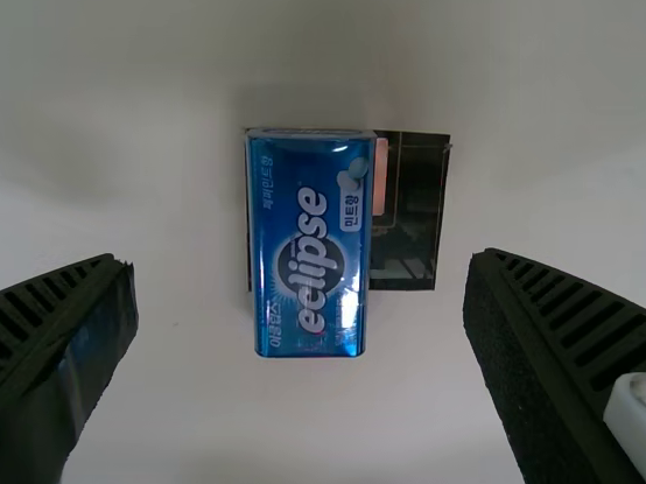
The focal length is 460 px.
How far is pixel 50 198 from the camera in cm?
15.7

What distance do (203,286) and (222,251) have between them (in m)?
0.016

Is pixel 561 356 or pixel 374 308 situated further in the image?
pixel 374 308

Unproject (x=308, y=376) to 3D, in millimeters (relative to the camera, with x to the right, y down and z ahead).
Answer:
(-6, 54, 187)

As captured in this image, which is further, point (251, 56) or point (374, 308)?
point (374, 308)

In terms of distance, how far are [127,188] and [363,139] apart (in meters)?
0.084

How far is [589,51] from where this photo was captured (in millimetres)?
146

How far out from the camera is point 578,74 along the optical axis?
149mm

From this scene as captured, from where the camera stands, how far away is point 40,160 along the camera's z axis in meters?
0.152

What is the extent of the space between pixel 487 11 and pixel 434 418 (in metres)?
0.160

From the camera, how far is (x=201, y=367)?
0.183 metres

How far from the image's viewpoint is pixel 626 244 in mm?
172

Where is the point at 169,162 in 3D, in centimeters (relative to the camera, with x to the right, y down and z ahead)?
(-5.2, -2.7, 15.4)

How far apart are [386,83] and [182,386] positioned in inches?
5.53

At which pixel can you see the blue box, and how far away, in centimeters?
(310, 244), 14.1 centimeters

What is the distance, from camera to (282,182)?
0.134 m

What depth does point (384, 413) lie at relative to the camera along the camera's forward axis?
0.195 metres

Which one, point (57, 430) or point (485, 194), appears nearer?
point (57, 430)
